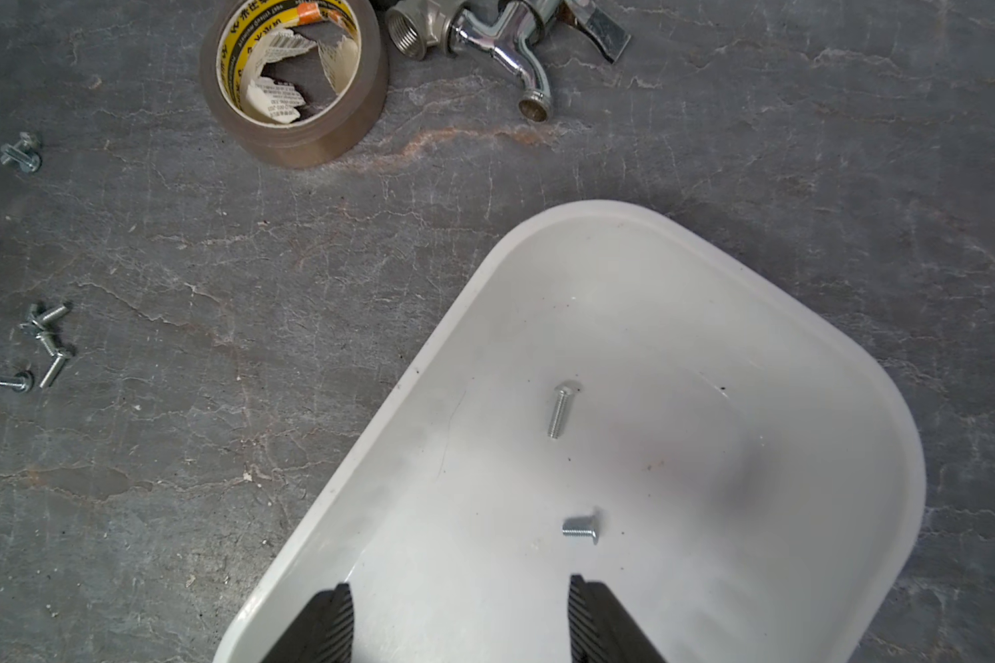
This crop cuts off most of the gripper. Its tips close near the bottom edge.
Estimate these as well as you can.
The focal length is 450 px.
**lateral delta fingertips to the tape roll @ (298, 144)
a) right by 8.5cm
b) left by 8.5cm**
b

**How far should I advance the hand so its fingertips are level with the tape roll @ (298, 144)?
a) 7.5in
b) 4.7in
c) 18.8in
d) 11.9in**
a

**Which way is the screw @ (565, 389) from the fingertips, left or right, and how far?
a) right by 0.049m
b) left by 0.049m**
a

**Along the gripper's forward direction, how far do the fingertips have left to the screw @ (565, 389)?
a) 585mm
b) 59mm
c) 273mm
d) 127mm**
d

